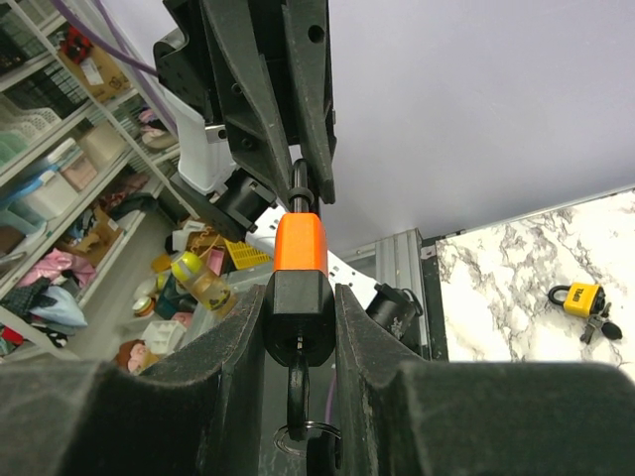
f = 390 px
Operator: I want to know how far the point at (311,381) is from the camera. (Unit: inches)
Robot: 26.7 in
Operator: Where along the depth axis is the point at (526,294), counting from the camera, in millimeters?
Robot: 605 mm
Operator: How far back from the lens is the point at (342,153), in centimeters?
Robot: 72.2 cm
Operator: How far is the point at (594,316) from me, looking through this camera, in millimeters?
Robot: 513 mm
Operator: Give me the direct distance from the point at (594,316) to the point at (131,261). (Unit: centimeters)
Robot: 267.2 cm
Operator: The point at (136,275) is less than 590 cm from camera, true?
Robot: yes
